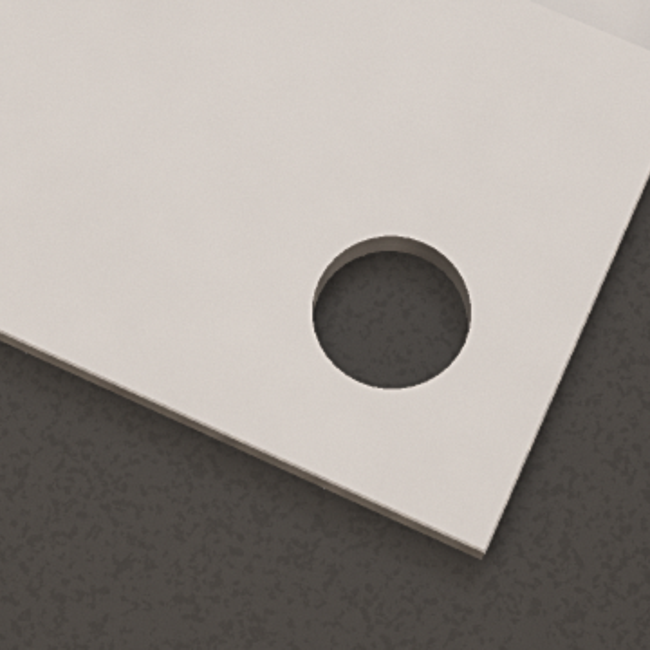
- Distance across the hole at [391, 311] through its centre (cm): 3.3
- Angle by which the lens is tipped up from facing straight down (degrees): 16
